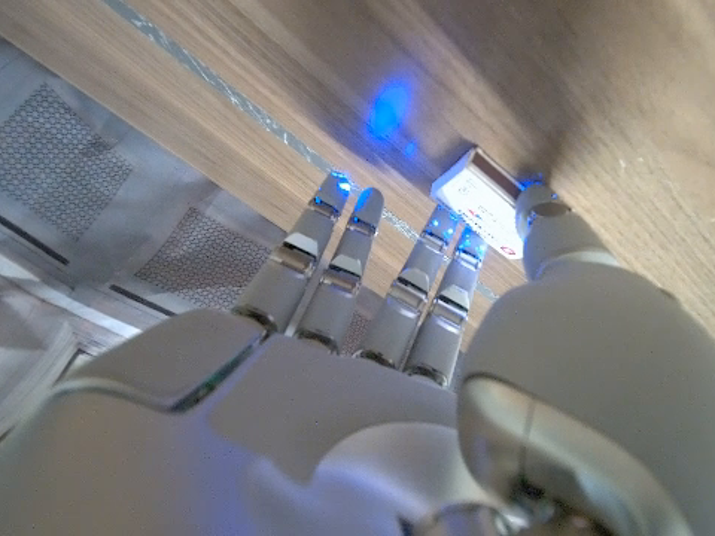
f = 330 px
1. What's the depth of the surface at (195,280) in this frame? Report lengths in cm.
The camera is 44 cm from the surface at (195,280).
2. Say which is more distant from the camera: the surface at (291,128) or the surface at (273,23).
My answer is the surface at (291,128).
3. ok so the surface at (200,136) and the surface at (256,76), which one is further away from the camera in this shot
The surface at (200,136) is further.
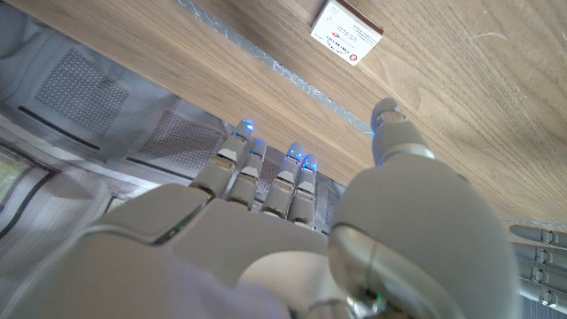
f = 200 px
4. What's the depth of the surface at (104,108) in this frame? Report lengths in cm.
The camera is 38 cm from the surface at (104,108).
5. Say which is more distant from the camera: the surface at (448,81) or the surface at (116,123).
My answer is the surface at (116,123).
6. ok so the surface at (416,37) and the surface at (343,140), which one is further away from the camera in this shot
The surface at (343,140) is further.
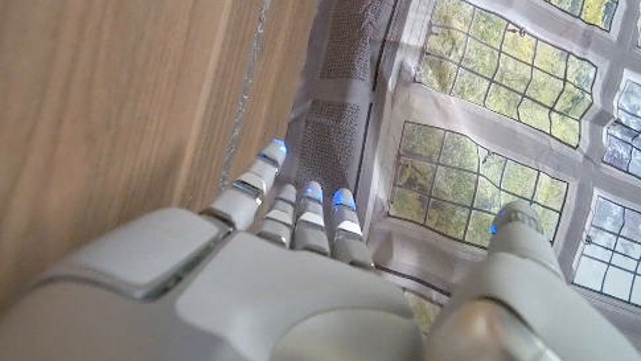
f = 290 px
7. What's the depth of the surface at (329,159) in this frame? Report lengths in cm.
The camera is 54 cm from the surface at (329,159).
8. Say which is more distant from the camera: the surface at (407,44) or the surface at (168,58).
My answer is the surface at (407,44).
9. ok so the surface at (86,173) and the surface at (313,27), which one is further away from the camera in this shot
The surface at (313,27) is further.
